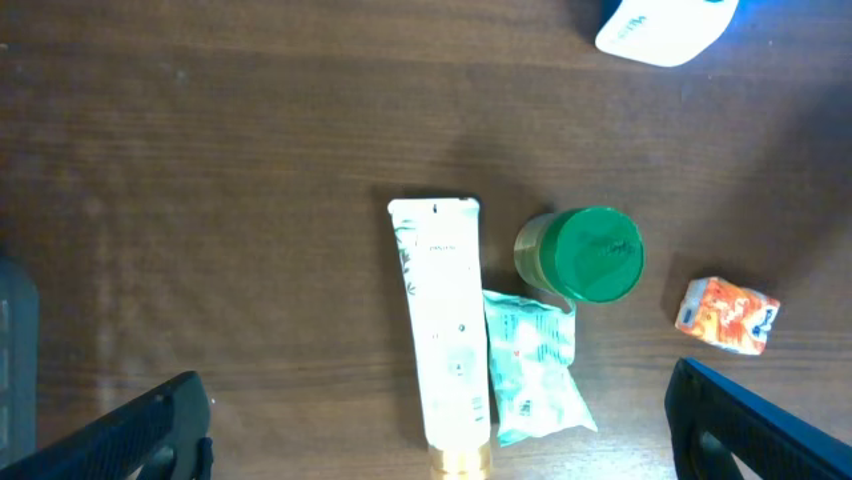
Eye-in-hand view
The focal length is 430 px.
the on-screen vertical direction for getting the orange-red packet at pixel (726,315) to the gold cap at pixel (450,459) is down
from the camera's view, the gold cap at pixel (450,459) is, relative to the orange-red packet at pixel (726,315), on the left.
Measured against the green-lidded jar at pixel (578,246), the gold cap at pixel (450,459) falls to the left in the image.
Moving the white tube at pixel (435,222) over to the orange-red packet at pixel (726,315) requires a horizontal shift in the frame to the right.
